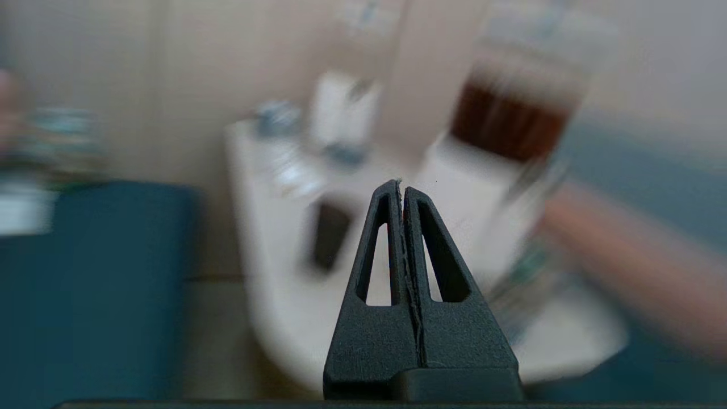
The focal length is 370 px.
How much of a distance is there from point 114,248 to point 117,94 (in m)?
0.56

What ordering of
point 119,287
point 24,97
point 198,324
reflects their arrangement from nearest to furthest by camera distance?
point 119,287
point 24,97
point 198,324

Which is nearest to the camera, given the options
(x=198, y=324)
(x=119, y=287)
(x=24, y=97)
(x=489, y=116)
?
(x=489, y=116)

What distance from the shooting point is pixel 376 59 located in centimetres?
145.1

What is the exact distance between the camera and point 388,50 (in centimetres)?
144.8

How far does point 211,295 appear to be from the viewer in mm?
1548

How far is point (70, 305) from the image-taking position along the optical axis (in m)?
0.74

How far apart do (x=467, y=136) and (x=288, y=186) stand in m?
0.45

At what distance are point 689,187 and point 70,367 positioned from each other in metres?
1.47

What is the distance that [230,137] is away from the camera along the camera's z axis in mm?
1389

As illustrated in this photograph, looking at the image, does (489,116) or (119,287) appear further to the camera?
(119,287)

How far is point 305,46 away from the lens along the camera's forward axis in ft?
4.36

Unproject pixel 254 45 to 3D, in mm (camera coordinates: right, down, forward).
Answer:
(-381, -559, 1265)

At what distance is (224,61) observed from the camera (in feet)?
4.12

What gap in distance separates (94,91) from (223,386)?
1.02 metres

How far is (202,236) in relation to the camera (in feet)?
5.06

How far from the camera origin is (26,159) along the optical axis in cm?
105.6

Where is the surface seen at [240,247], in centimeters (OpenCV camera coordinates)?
(-54.7, 17.2, 162.4)

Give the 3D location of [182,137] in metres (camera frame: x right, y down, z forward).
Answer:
(-0.656, -0.256, 1.326)

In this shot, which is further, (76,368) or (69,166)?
(69,166)

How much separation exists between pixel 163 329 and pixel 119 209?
1.771 ft

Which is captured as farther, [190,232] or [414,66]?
[414,66]

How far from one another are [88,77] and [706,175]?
5.885 ft
